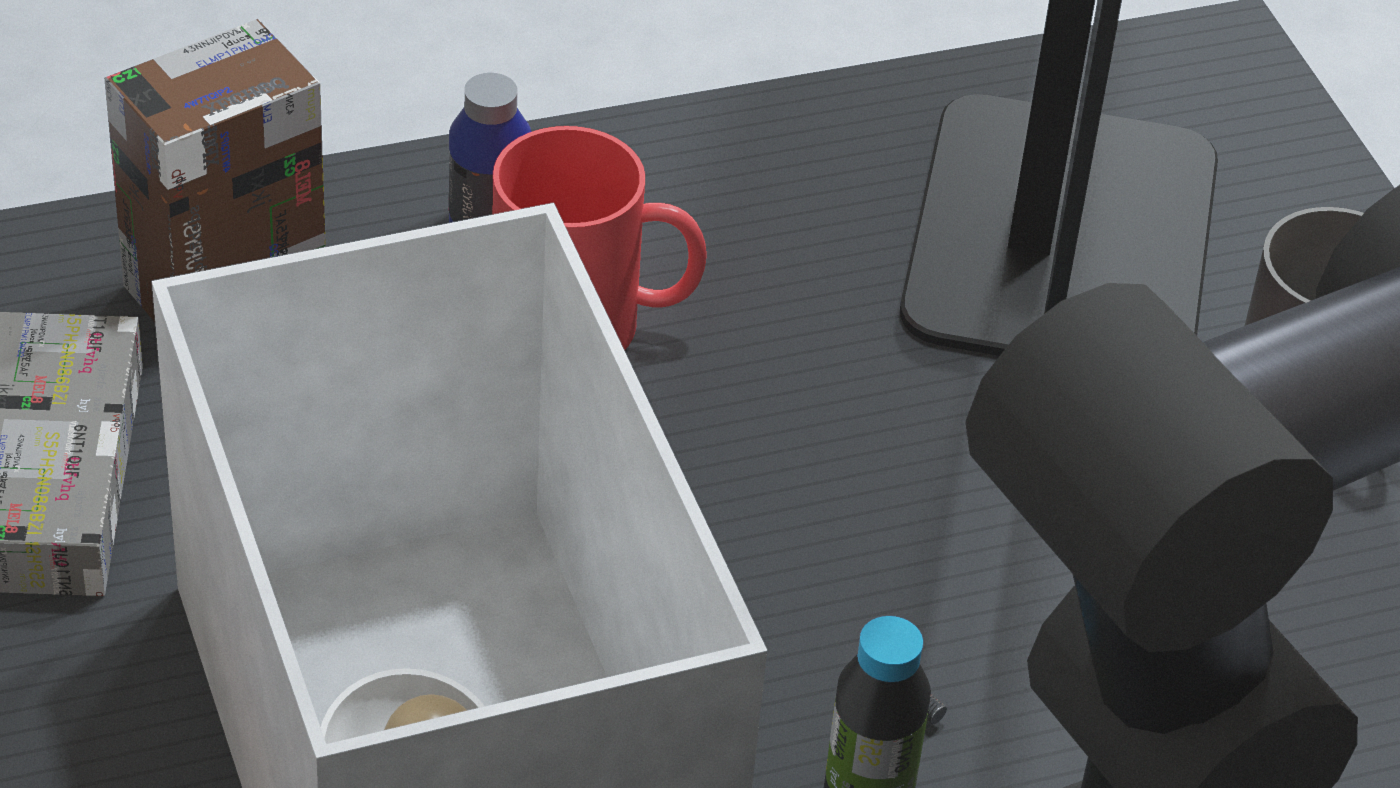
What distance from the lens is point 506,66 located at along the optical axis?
3.452 meters

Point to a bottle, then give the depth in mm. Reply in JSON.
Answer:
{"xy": [880, 710], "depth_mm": 1565}

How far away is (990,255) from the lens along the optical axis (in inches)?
75.35

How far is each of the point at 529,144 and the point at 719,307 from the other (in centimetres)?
15.4

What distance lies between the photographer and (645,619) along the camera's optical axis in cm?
158.2

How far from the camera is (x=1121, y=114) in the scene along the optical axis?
2.027 meters

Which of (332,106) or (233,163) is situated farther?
(332,106)

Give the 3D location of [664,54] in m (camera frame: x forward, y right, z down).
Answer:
(3.481, -0.038, -0.360)

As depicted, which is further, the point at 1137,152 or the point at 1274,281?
the point at 1137,152

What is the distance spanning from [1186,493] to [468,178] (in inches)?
27.90

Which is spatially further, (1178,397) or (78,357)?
(78,357)

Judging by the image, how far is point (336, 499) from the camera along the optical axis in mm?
1697

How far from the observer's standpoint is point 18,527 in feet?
5.518

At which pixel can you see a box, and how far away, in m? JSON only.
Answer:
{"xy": [215, 158], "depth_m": 1.753}

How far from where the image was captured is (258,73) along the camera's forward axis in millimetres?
1768

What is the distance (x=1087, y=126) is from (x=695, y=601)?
0.280 meters

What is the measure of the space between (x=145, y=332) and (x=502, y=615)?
0.955 ft

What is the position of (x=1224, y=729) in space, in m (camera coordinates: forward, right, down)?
(1.408, 0.225, 0.144)

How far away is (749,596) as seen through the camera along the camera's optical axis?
1.730 m
